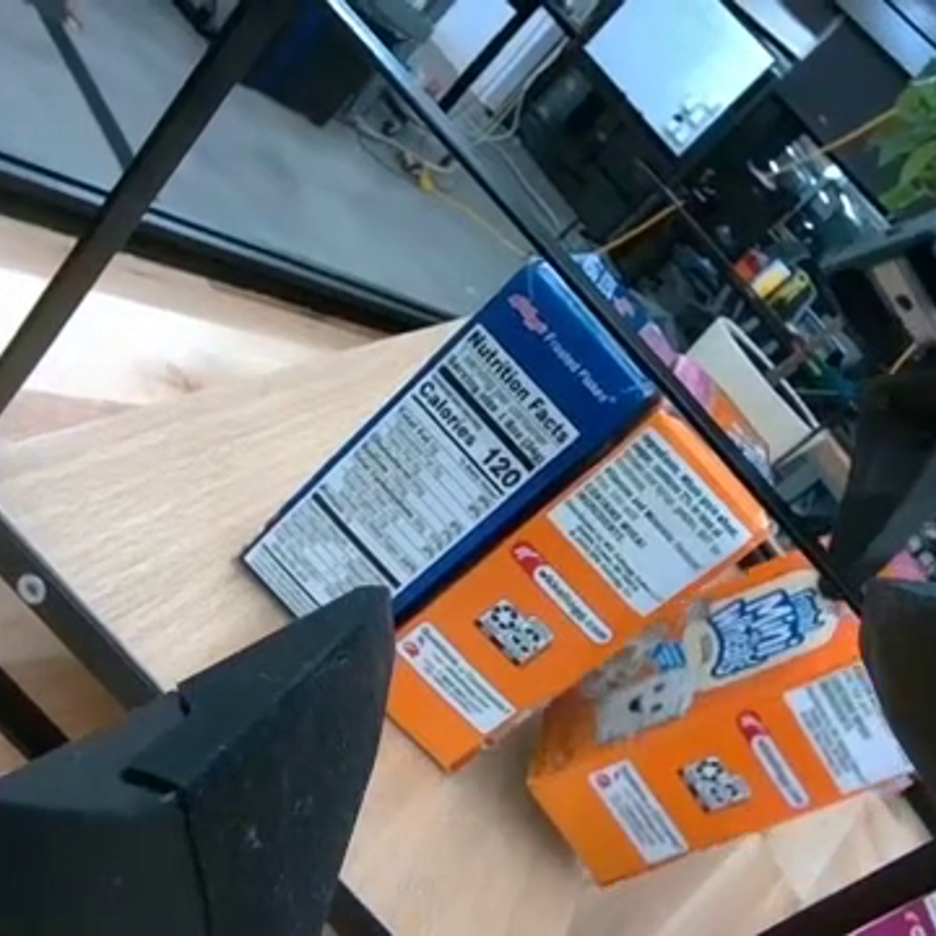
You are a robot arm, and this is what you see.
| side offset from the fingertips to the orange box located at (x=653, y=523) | 1.4 cm right. |
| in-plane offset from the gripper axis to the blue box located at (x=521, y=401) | 1.7 cm left, then 0.5 cm up. |
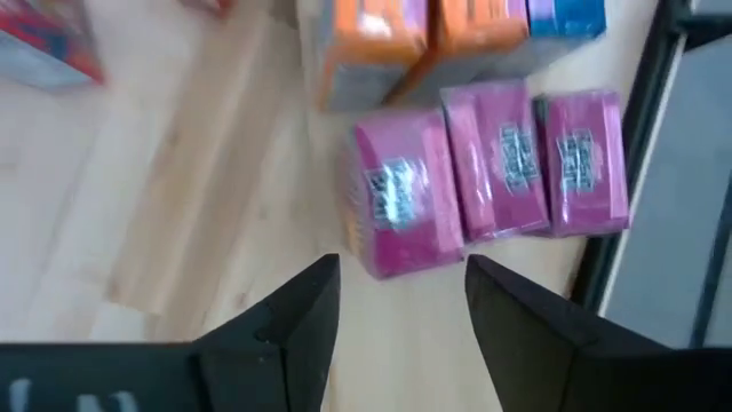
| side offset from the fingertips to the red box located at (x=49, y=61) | 20.9 cm left. |
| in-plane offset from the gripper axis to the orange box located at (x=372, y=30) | 0.9 cm left, then 7.1 cm up. |
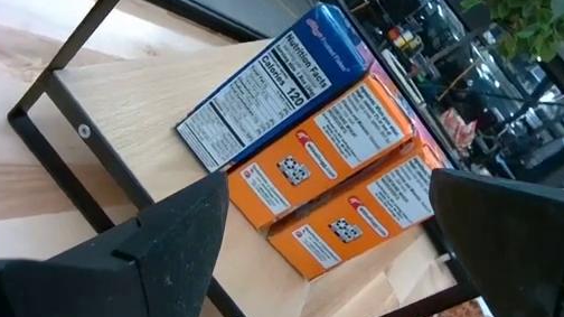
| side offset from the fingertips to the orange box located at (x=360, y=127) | 2.3 cm right. |
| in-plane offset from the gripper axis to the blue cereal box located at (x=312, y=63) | 0.2 cm left, then 2.1 cm up. |
